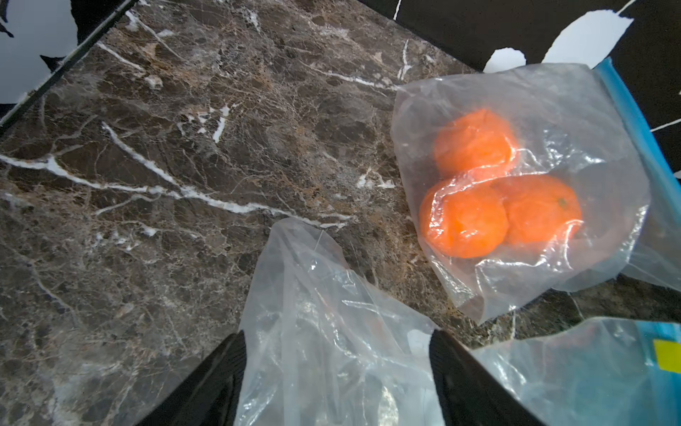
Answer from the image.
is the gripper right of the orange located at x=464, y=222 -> No
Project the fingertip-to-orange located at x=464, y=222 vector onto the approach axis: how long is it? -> 11.1 centimetres
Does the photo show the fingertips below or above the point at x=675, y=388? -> Above
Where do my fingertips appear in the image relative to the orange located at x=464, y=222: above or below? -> Below
